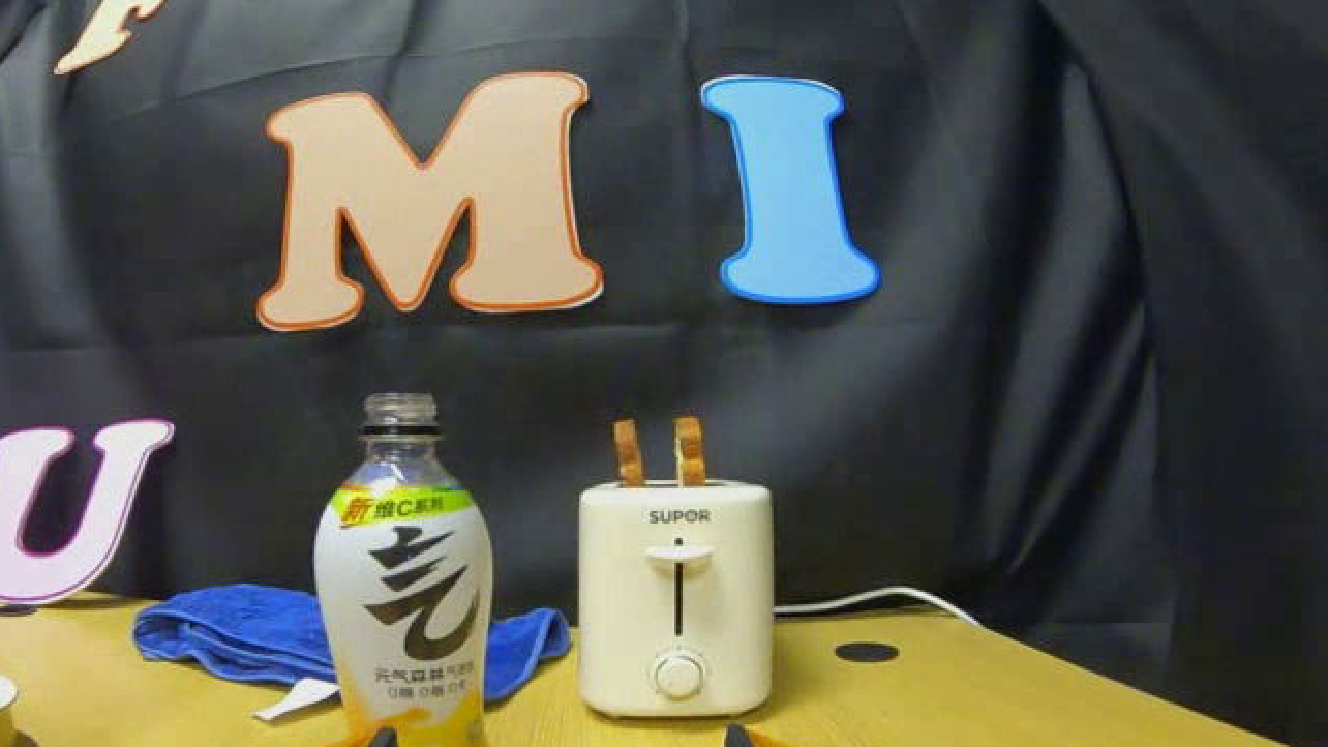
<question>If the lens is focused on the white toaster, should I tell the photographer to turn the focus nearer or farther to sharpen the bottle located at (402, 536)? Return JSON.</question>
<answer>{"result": "nearer"}</answer>
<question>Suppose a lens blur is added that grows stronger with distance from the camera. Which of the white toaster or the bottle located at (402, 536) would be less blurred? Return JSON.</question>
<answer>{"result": "the bottle"}</answer>
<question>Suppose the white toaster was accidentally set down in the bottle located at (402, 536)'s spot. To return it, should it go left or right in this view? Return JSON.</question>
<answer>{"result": "right"}</answer>
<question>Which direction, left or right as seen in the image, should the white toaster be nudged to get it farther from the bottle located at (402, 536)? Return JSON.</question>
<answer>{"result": "right"}</answer>
